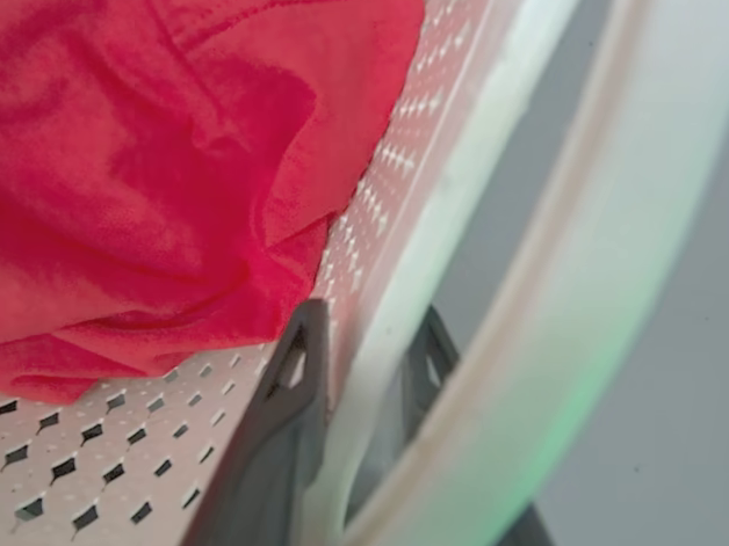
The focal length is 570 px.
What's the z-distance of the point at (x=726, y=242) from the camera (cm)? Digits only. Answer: 21.8
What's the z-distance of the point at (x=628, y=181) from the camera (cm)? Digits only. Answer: 5.0
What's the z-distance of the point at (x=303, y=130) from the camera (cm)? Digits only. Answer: 16.0
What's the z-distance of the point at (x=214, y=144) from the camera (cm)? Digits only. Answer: 17.1
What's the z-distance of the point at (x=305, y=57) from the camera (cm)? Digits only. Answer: 15.4
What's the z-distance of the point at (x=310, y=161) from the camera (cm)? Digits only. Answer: 16.6
